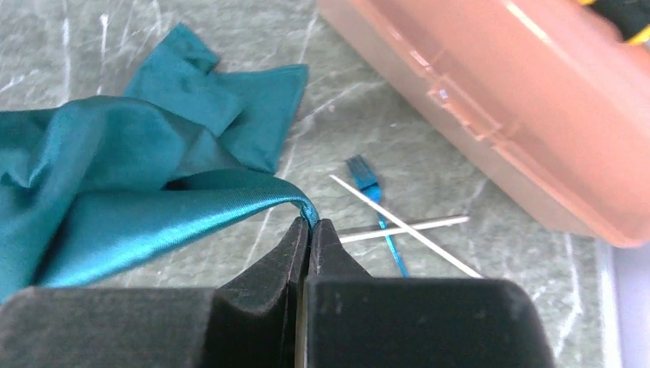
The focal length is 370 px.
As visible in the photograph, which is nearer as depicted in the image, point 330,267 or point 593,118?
point 330,267

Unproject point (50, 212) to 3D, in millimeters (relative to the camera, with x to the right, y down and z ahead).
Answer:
(-149, 16, 201)

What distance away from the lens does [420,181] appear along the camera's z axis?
442 millimetres

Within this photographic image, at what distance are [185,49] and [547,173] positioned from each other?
1.302ft

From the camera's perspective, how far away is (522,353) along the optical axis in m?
0.030

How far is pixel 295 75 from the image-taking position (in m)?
0.431

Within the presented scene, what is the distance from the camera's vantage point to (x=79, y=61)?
40.6cm

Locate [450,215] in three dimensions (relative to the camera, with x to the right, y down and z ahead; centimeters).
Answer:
(14.9, 3.7, 44.2)

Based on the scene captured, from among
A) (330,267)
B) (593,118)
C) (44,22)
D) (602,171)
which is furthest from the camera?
(44,22)

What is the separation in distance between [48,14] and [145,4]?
10.3 cm

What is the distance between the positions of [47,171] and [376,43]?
300 millimetres

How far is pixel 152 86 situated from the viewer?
0.402 meters

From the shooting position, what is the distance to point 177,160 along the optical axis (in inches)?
9.97

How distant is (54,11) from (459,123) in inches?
18.00

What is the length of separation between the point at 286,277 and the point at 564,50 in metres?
0.260

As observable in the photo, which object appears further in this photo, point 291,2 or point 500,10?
point 291,2

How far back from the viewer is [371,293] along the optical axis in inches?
1.33

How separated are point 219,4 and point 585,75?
0.379 m

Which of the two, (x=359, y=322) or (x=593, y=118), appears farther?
(x=593, y=118)

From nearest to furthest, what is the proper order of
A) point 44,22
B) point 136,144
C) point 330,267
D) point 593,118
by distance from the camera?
point 330,267, point 136,144, point 593,118, point 44,22

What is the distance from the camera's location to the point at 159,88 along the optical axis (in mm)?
402

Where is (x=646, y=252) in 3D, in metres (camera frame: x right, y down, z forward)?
(0.396, 0.084, 0.450)

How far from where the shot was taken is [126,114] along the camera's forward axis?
24.2cm
